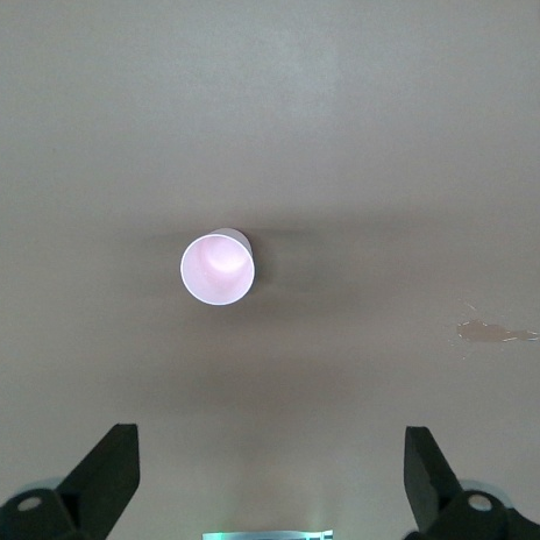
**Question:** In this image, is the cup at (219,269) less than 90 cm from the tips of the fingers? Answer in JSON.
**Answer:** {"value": true}

